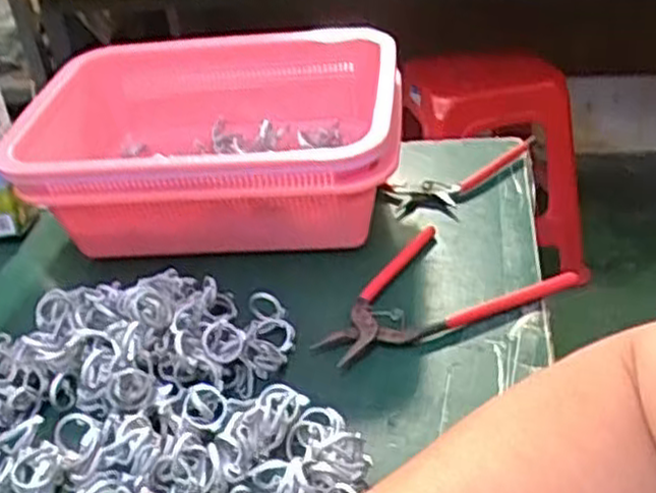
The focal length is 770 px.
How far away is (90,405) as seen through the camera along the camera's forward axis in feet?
1.397

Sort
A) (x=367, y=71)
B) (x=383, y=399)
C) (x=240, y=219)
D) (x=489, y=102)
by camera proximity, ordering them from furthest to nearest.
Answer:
1. (x=489, y=102)
2. (x=367, y=71)
3. (x=240, y=219)
4. (x=383, y=399)

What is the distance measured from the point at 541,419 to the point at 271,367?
0.613 ft

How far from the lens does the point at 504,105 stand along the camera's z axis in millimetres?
1489

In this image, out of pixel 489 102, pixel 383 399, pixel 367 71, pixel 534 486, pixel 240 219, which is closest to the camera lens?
pixel 534 486

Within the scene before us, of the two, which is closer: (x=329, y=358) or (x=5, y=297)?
(x=329, y=358)

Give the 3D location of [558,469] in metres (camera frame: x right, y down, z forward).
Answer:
(0.083, 0.080, 0.273)

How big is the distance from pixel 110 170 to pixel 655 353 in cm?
33.9

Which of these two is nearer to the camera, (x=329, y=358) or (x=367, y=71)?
(x=329, y=358)

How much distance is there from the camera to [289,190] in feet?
1.594

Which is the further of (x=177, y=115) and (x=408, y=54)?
(x=408, y=54)

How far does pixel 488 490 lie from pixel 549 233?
4.571 ft

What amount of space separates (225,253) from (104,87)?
180 millimetres

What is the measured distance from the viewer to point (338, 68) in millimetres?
633

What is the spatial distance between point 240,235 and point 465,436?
28.6 cm

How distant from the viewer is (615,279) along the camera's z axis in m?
1.617

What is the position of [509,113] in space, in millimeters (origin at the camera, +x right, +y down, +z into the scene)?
(354, -259, 1510)

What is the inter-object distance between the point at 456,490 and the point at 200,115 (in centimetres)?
44.7

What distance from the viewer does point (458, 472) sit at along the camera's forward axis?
27.2 centimetres

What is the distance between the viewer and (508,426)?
0.953 feet

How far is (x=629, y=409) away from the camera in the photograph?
0.291 m

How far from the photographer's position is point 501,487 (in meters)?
0.268

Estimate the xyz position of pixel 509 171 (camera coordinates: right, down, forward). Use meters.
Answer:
(0.145, -0.060, 0.616)
